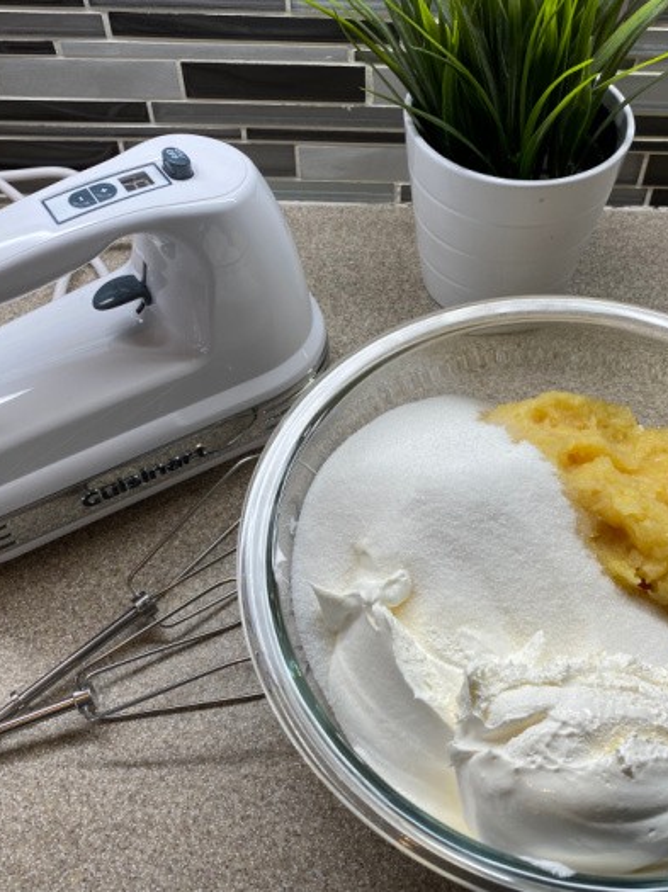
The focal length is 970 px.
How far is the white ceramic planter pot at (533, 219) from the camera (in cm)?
63.4
